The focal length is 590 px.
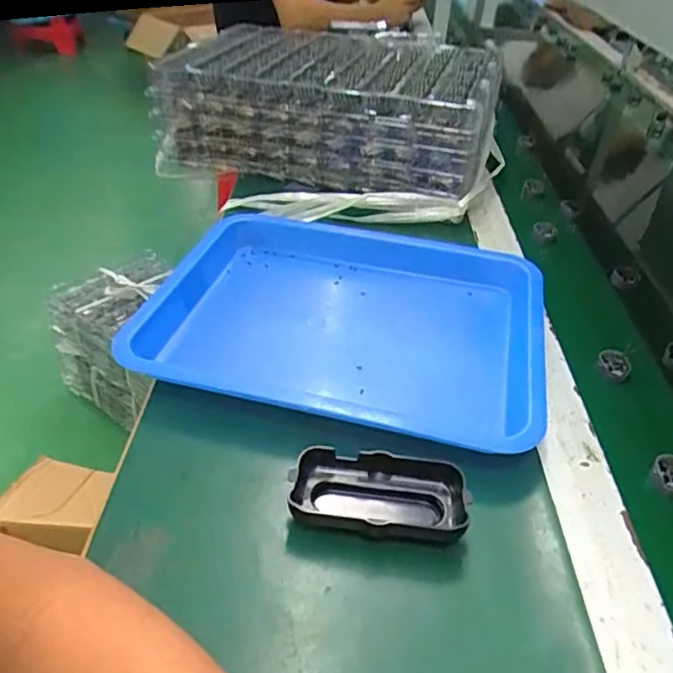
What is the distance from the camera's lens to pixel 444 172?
70.6 centimetres

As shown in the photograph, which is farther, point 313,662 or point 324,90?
point 324,90

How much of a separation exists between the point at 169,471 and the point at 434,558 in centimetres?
18.4

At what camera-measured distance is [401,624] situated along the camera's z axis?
1.078ft

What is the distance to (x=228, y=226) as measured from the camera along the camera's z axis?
61.0 cm

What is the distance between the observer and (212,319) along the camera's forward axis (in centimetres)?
55.0

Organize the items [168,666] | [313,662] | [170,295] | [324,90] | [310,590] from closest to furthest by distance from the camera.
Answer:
[168,666]
[313,662]
[310,590]
[170,295]
[324,90]

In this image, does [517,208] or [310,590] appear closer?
[310,590]

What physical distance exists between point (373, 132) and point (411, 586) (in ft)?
1.714

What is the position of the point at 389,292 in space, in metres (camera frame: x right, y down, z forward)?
(0.053, -0.044, 0.589)

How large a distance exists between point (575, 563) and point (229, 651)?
21.0 centimetres

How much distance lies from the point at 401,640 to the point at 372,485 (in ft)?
0.328

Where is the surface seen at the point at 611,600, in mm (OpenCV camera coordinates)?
(161, 155, 347)

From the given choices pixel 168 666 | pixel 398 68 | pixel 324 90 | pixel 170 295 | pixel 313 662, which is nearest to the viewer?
pixel 168 666

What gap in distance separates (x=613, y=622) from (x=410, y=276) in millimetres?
365

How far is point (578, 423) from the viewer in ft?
1.497

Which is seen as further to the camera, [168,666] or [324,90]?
[324,90]

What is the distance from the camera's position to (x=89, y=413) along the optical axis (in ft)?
4.961

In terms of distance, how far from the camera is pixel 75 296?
1.364 metres

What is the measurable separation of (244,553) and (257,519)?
0.076 feet

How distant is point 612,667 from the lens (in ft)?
1.032

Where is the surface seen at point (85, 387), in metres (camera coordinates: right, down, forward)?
(-0.624, 0.126, 1.469)

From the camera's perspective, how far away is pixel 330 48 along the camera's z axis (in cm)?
85.8
